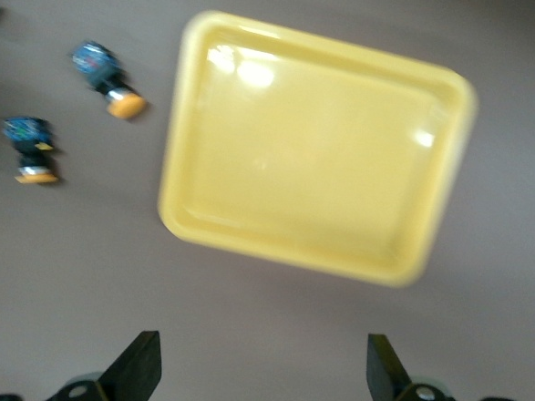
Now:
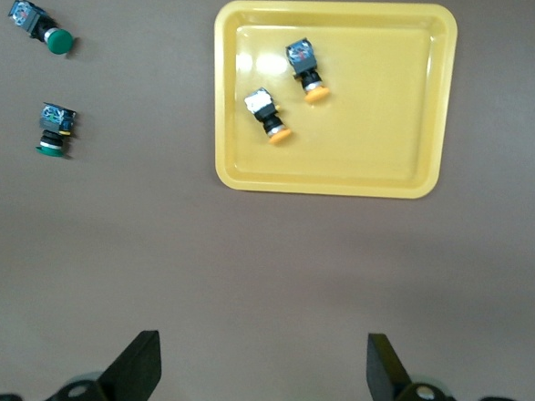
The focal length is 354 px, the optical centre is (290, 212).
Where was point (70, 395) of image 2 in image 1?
on the gripper
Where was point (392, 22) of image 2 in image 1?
[397, 77]
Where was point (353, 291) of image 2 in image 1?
[300, 370]
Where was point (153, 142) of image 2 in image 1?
[84, 160]
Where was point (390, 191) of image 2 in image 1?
[362, 268]
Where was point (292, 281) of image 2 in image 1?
[231, 349]
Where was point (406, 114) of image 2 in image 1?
[395, 184]
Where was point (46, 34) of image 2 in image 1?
out of view
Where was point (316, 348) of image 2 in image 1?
out of view
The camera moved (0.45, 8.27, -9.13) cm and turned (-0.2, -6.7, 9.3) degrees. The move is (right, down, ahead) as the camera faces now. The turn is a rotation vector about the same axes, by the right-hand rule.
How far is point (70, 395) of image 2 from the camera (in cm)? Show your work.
Same point in image 1: it moves with the camera, so can't triangulate
Depth by eye ≈ 10.3 cm
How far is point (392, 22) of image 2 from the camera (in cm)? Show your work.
Same point in image 1: (397, 77)
Lens distortion: small
Without the rotation = (397, 77) rotated by (0.2, 6.7, -9.3) degrees = (419, 51)
Shift in y = 51 − 22 = 29 px
Pixels from centre = 51 − 212 = -161 px
Depth = (focal length × move down − pixels from centre × move ahead) ÷ shift = (354 × 8.27 − (-161) × (-9.13)) ÷ 29 = (2927.58 − 1469.93) ÷ 29 = 1457.65 ÷ 29 = 50.3 cm
